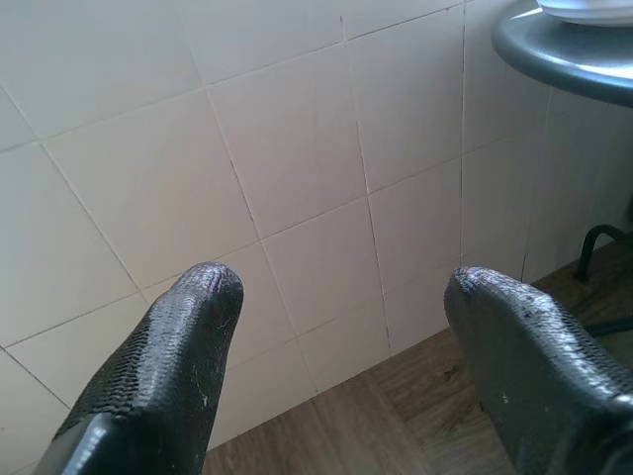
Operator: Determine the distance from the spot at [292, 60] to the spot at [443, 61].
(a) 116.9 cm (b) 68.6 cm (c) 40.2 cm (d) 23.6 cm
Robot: (d) 23.6 cm
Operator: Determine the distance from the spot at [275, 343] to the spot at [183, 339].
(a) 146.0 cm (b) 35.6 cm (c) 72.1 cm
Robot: (c) 72.1 cm
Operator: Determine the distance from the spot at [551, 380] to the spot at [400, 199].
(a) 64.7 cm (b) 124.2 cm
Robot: (a) 64.7 cm
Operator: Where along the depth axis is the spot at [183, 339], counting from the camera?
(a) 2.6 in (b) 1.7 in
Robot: (a) 2.6 in
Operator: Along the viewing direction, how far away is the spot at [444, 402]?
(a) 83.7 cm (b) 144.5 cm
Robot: (a) 83.7 cm
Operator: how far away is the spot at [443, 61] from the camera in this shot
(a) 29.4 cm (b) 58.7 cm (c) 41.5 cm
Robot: (b) 58.7 cm
